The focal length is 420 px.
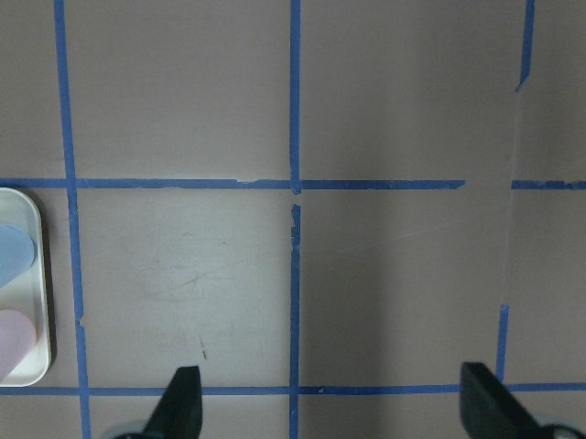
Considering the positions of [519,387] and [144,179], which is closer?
[144,179]

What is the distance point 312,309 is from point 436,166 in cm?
21.0

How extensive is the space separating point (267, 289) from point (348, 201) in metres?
0.134

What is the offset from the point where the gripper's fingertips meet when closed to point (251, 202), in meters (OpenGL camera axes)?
(-0.061, 0.078, -0.305)

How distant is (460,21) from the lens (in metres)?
0.444

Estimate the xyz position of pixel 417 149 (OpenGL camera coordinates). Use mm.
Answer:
(133, 78, -461)

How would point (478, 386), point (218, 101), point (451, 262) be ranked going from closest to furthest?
point (478, 386) < point (218, 101) < point (451, 262)

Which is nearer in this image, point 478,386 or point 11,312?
point 478,386

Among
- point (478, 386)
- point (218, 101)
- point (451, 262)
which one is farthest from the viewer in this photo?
point (451, 262)

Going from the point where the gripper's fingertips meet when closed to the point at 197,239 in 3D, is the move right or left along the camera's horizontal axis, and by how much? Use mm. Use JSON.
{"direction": "left", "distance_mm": 121}

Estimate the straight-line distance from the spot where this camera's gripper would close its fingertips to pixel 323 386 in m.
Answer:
0.364

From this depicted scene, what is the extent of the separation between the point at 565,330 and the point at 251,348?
0.367 metres

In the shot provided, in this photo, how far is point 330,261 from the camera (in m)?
0.476

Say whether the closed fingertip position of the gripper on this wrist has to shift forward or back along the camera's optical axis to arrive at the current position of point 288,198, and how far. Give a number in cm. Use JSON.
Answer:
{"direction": "forward", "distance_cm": 30.5}

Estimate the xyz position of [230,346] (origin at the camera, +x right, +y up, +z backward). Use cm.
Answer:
(-7.5, -14.4, -48.8)

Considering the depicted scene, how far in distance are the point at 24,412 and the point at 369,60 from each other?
55.9cm

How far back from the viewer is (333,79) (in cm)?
44.9

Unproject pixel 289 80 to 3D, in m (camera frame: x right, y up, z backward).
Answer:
(-0.006, 0.148, -0.448)

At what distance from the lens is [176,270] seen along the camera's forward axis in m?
0.474

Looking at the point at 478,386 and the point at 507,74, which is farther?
the point at 507,74

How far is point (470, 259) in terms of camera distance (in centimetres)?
48.0

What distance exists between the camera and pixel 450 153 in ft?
1.518

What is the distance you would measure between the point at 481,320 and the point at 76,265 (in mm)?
462

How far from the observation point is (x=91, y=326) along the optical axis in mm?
481

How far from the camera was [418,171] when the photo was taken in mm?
465

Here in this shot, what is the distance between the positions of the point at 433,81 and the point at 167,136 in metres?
0.290

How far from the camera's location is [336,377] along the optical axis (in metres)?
0.496
